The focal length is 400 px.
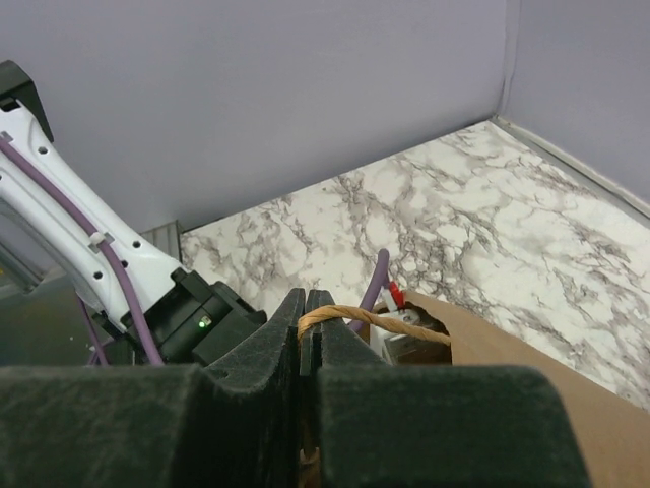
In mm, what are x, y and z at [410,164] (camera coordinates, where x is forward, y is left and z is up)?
(812, -170, 166)

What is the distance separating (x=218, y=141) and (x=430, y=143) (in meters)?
0.434

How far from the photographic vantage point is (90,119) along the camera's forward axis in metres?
0.647

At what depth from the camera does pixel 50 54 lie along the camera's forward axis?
57.3 centimetres

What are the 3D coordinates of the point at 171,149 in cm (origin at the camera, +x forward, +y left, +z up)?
(72.2, 28.2, 17.4)

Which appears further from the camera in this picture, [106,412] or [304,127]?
[304,127]

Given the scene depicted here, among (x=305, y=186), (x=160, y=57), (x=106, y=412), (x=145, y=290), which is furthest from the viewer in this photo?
(x=305, y=186)

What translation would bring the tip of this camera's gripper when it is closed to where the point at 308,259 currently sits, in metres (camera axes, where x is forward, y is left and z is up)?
(0.533, 0.025, -0.005)

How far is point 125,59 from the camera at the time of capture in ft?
1.995

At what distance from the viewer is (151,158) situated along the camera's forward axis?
0.720 meters

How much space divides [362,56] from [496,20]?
0.277 meters

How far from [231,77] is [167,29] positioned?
117 mm

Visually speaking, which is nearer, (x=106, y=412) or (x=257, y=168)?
(x=106, y=412)

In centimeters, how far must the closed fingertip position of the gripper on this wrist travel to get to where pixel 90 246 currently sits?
21.7

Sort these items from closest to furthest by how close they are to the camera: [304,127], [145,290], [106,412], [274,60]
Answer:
[106,412] < [145,290] < [274,60] < [304,127]

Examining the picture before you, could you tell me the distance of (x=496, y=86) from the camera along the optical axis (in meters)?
0.850

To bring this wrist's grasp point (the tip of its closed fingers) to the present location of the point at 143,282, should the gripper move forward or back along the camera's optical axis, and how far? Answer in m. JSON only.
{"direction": "forward", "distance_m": 0.144}

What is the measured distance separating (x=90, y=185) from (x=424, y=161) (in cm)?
63.4

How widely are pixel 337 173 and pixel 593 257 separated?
0.496 meters

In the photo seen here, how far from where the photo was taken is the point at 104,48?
59.0 cm

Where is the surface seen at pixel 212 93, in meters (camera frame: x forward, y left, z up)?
(0.681, 0.195, 0.261)

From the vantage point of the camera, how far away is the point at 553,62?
0.702m

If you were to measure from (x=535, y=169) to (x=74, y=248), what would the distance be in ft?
2.404

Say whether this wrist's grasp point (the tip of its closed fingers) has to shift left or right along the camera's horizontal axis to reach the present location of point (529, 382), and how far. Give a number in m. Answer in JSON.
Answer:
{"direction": "right", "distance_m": 0.024}

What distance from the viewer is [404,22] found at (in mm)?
707

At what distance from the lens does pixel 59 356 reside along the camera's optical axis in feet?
2.091

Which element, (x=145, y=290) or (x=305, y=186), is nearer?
(x=145, y=290)
